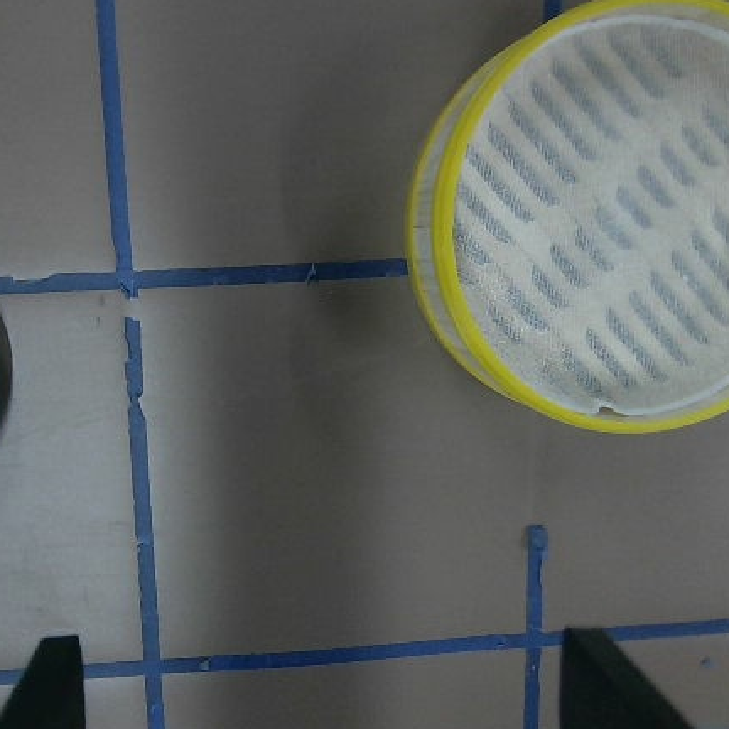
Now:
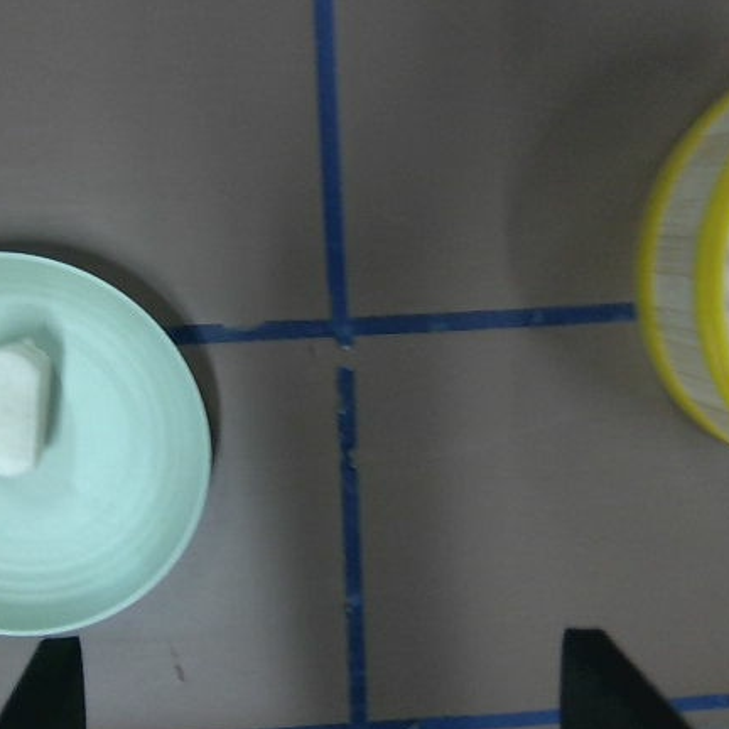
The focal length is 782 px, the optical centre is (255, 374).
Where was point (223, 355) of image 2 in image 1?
[13, 305]
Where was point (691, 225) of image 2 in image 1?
[432, 180]
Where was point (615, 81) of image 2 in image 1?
[377, 48]
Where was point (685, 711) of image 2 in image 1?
[472, 651]
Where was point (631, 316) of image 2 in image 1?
[405, 271]
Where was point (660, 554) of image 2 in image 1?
[439, 500]
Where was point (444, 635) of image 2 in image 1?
[236, 576]
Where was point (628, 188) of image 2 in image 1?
[394, 149]
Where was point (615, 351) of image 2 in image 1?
[387, 305]
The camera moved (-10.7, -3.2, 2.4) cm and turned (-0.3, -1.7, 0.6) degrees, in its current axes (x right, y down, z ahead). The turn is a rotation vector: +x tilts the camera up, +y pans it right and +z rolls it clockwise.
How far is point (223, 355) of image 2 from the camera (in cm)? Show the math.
Match in image 1: (13, 305)
Lens distortion: small
Without the rotation = (13, 305) rotated by (0.3, 1.7, -0.6) degrees = (37, 304)
Parallax in x = 37 − 223 = -186 px
Pixels from centre = 37 − 255 = -218 px
Depth = (focal length × move right − pixels from centre × move ahead) / parallax = (782 × (-10.7) − (-218) × 2.4) / (-186) = (-8367.4 − (-523.2)) / (-186) = -7844.2 / (-186) = 42.2 cm
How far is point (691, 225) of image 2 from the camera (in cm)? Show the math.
Match in image 1: (432, 180)
Lens distortion: small
Without the rotation = (432, 180) rotated by (0.3, 1.7, -0.6) degrees = (455, 172)
Parallax in x = 455 − 691 = -236 px
Pixels from centre = 455 − 255 = 200 px
Depth = (focal length × move right − pixels from centre × move ahead) / parallax = (782 × (-10.7) − 200 × 2.4) / (-236) = (-8367.4 − 480) / (-236) = -8847.4 / (-236) = 37.5 cm
